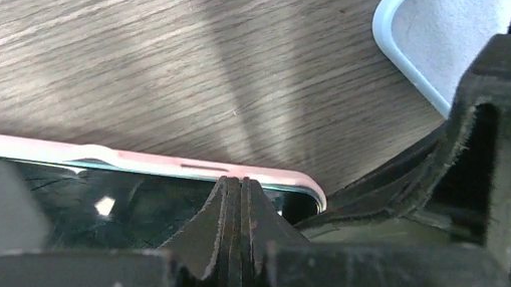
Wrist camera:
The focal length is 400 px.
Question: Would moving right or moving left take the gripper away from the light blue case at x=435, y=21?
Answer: Left

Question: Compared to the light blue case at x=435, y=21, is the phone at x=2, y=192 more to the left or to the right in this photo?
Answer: Left

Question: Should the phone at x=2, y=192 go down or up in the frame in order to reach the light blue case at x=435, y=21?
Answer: Up

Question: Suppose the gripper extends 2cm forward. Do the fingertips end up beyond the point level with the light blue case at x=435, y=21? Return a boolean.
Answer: False

